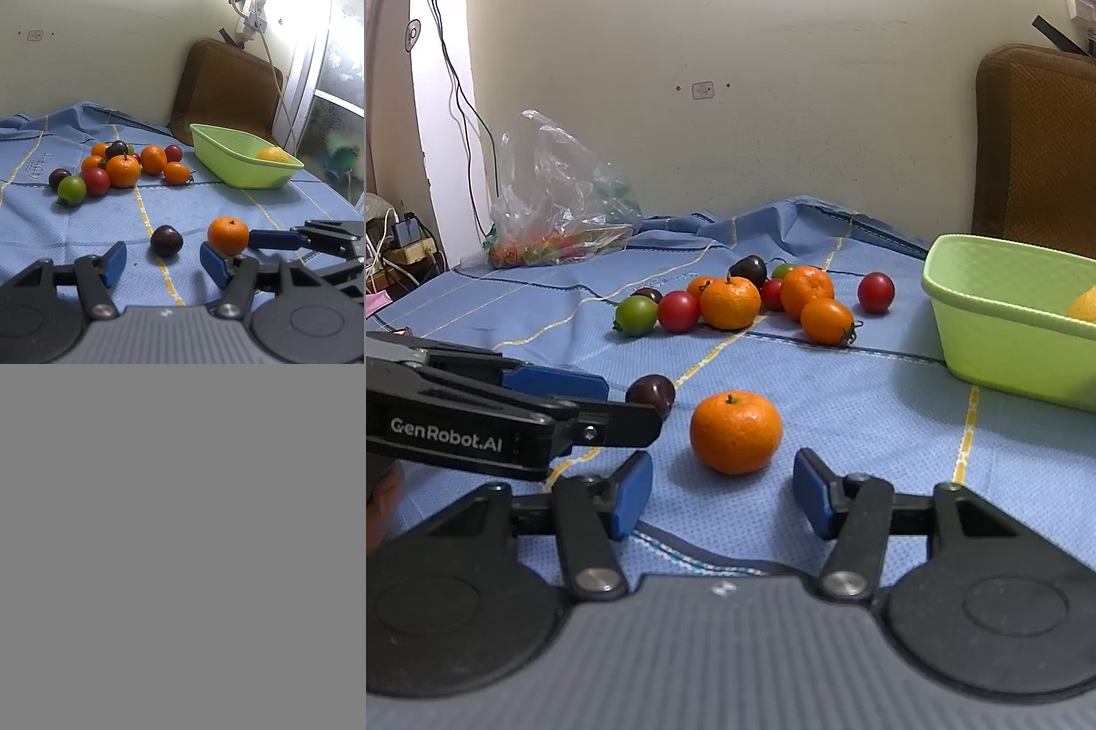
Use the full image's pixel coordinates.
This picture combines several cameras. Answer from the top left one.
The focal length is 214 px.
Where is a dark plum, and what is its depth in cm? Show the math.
Pixel: (166, 240)
Edge pixels: (153, 231), (177, 252)
Size in pixels = √((177 − 153)² + (252 − 231)²) = 32 px
Physical size ≈ 2.5 cm
Depth = focal length × physical size ÷ size in pixels = 214 × 2.5 ÷ 32 = 16.7 cm
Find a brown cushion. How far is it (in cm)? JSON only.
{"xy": [227, 89], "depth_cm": 49.5}
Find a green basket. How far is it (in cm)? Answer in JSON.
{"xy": [240, 172], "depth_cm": 27.6}
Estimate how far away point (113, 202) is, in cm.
21.6
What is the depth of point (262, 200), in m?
0.28
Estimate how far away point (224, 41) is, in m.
0.43
